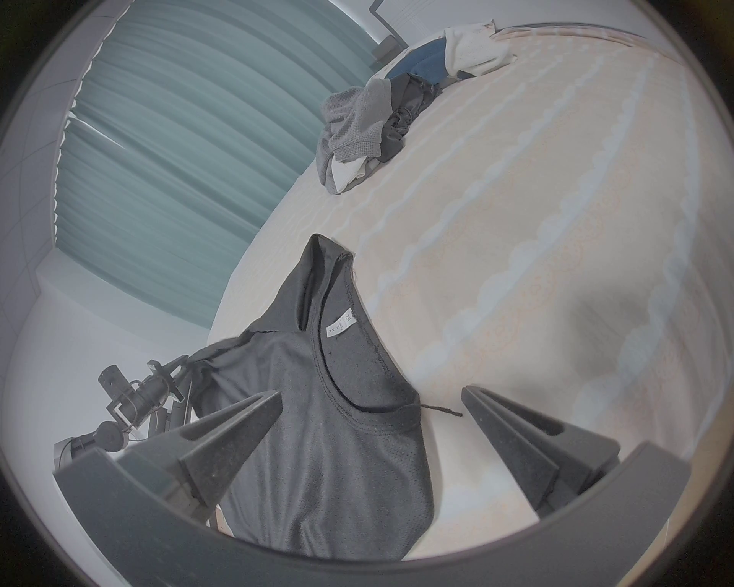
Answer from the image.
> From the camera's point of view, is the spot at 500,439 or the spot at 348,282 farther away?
spot at 348,282
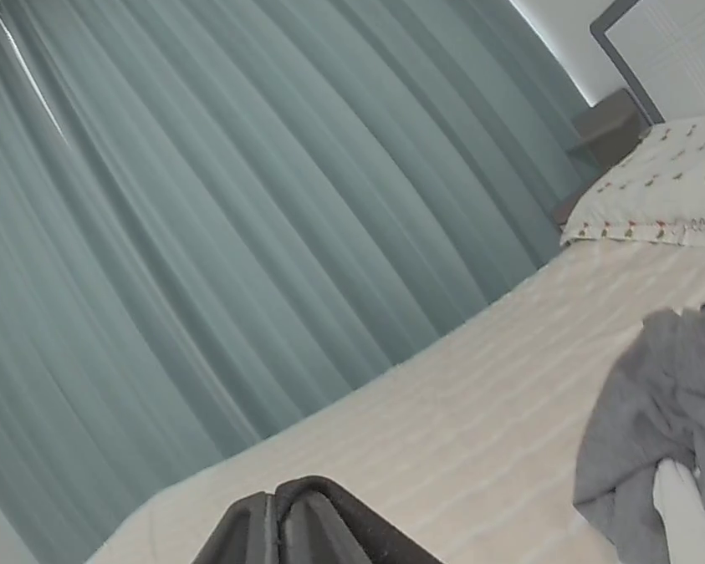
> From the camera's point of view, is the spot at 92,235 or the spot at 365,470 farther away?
spot at 92,235
